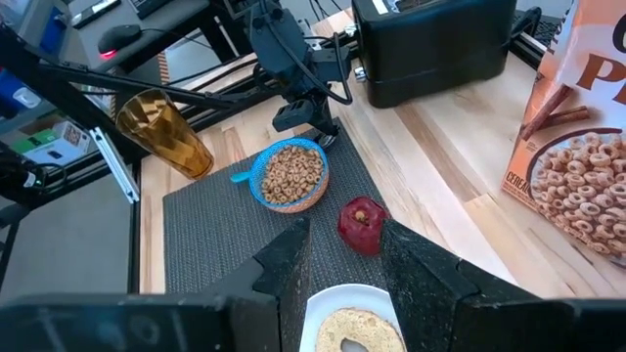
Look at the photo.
What's the range from the camera to the tan bagel @ (359, 331)? [cm]
=> Approximately 36.9 centimeters.
How far does the camera sit from point (148, 176)? [cm]
=> 66.4 centimeters.
Please tell me the depth of point (455, 171) as seen from the camera. [cm]
=> Estimated at 46.8 centimeters.
